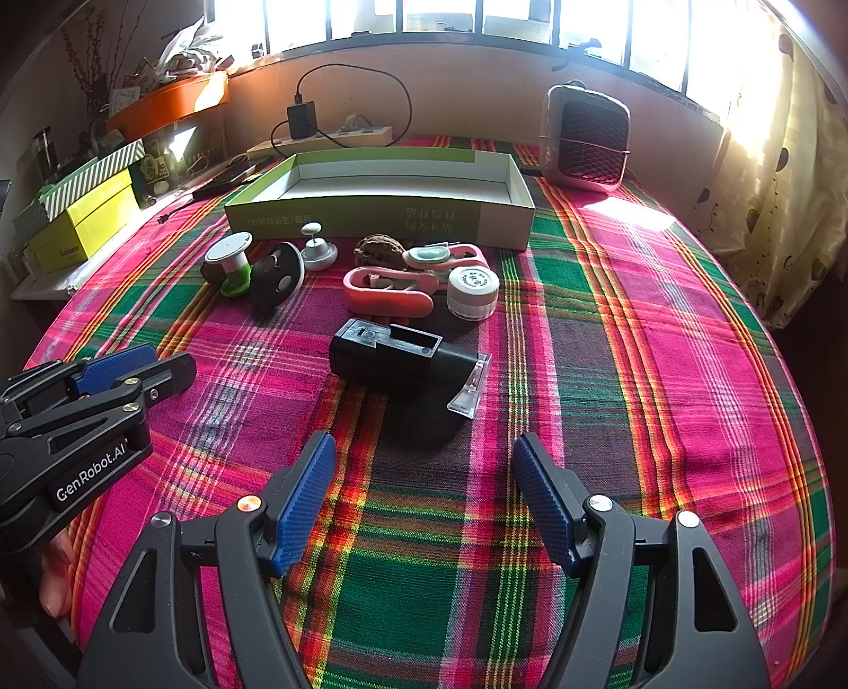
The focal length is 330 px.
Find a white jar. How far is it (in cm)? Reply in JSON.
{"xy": [473, 292], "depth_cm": 15.7}
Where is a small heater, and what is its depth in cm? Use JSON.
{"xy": [586, 138], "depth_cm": 27.5}
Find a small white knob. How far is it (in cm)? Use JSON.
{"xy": [318, 247], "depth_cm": 18.7}
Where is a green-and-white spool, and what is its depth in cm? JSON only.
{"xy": [233, 263], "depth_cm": 17.1}
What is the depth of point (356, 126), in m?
0.448
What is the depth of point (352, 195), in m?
0.201
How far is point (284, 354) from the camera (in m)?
0.155
